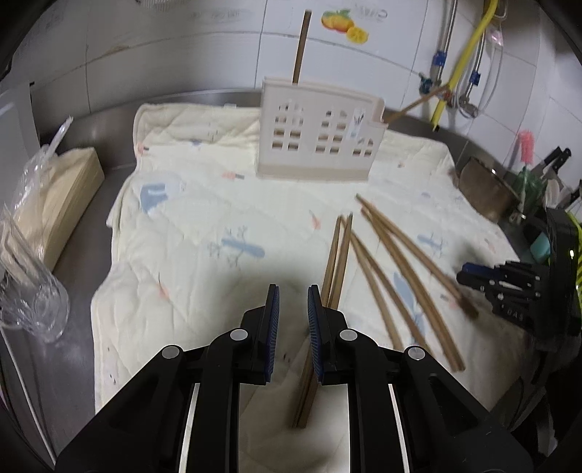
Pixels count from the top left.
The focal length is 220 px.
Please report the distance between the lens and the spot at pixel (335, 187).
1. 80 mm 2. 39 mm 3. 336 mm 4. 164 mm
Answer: 3
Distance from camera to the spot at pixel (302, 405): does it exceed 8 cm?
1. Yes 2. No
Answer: 1
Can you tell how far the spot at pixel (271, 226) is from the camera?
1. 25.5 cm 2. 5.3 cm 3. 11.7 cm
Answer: 1
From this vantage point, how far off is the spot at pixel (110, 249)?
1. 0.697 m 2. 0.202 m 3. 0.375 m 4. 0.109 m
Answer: 2
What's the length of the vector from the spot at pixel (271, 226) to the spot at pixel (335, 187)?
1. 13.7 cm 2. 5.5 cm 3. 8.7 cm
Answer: 1
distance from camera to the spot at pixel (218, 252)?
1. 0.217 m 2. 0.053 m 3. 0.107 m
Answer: 1
